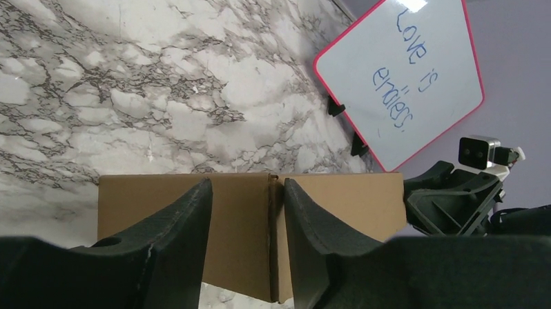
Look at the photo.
fingers to the box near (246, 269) how far
I need it in cm.
4.6 cm.
